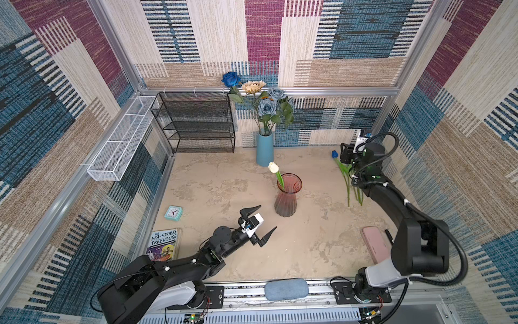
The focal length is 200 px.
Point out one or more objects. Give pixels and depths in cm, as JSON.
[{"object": "black wire shelf rack", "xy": [192, 122], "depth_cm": 112.9}]
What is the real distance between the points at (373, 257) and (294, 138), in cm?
72.8
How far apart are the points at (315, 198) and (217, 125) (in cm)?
66.6
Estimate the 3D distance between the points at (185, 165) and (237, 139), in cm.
33.2
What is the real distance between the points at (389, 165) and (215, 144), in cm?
98.6
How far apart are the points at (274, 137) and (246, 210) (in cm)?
62.5
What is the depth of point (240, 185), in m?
1.07
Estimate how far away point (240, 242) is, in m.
0.69
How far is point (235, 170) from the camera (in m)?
1.14
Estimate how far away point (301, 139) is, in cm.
125.5
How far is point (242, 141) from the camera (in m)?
1.24
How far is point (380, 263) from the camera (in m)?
0.60
